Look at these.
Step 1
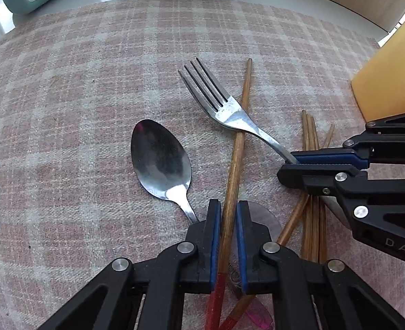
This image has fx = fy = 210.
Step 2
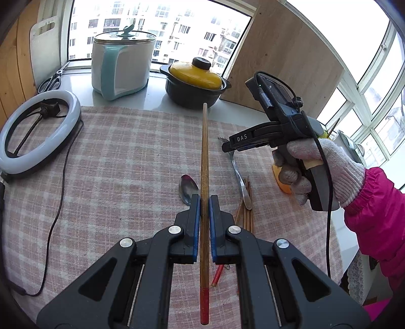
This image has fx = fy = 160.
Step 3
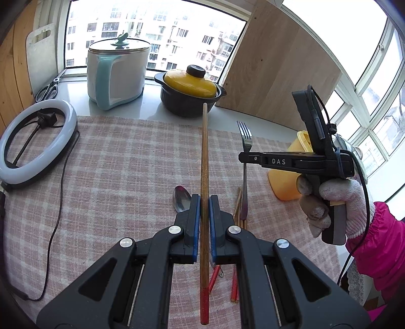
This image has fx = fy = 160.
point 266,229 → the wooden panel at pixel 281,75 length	49.5 cm
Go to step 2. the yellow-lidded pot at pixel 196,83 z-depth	33.5 cm
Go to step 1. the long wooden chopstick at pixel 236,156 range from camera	13.8 cm
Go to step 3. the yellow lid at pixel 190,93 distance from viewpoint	34.2 cm
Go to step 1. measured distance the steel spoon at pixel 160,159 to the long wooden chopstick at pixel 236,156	4.9 cm
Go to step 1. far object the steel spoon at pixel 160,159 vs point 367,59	point 367,59
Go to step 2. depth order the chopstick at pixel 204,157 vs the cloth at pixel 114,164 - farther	the cloth
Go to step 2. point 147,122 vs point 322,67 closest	point 147,122
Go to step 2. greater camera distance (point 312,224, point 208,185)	point 312,224
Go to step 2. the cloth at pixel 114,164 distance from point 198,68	29.4 cm
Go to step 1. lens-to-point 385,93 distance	14.5 cm
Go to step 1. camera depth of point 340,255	13.6 cm
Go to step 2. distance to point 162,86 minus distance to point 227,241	35.2 cm
